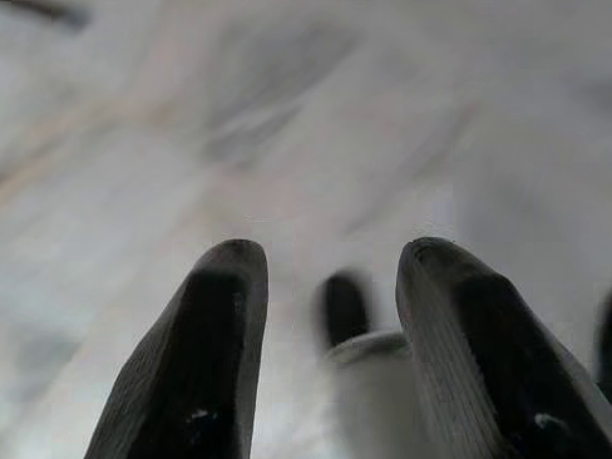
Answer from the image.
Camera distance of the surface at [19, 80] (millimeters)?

719

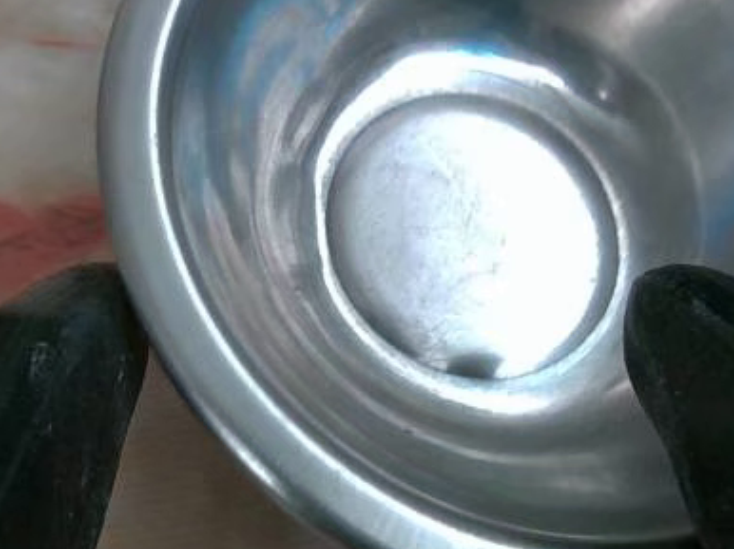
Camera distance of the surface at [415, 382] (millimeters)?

123

